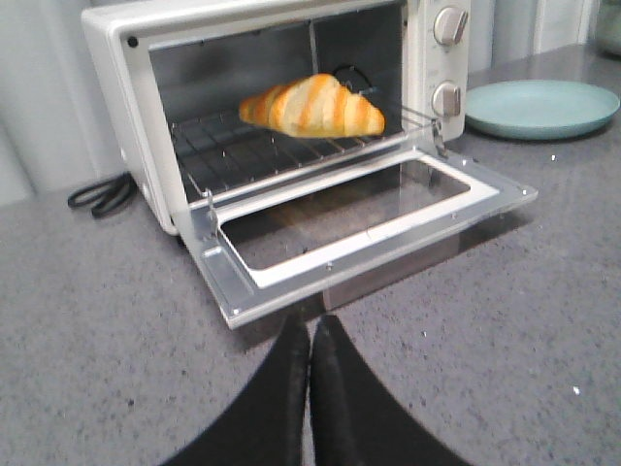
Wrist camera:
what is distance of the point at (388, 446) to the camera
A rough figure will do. Roughly 0.06 m from the viewpoint.
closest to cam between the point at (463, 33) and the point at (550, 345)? The point at (550, 345), by the look of it.
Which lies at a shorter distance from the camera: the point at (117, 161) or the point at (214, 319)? Closer: the point at (214, 319)
